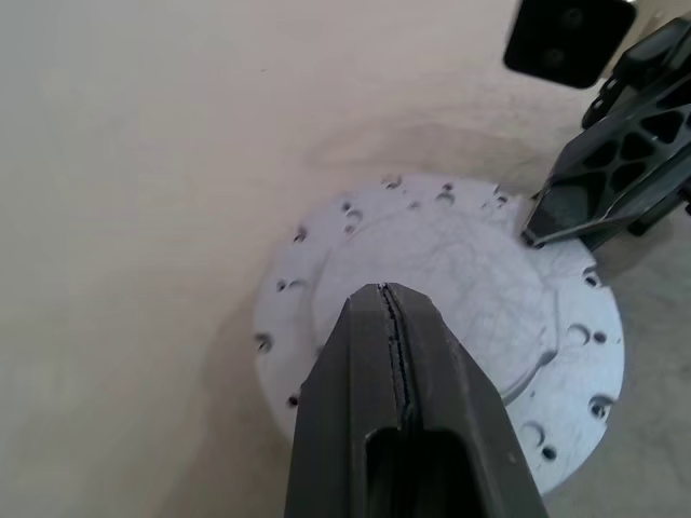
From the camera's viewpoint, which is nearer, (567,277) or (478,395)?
(478,395)

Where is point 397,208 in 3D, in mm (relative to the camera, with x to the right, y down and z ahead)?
(16, -16, 133)

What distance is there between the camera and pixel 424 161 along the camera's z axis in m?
0.205

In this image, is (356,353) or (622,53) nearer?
(356,353)

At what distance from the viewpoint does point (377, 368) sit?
0.064 m

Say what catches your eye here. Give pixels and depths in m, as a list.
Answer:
- lid [454,292]: 0.112 m

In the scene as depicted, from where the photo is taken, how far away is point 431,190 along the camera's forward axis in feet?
0.448

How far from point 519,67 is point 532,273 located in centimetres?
9.8

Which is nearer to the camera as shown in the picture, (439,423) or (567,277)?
(439,423)

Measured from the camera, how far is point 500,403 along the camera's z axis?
6.3cm

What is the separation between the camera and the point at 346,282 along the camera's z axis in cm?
11.4

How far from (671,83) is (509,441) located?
119mm

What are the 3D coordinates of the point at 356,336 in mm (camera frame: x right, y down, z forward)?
(2, 13, 70)

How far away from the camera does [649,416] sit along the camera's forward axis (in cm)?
12.6

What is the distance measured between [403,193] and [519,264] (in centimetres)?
4.2

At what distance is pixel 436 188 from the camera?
13.7 centimetres

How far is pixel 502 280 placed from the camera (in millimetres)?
113

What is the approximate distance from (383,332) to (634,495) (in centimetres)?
9.5
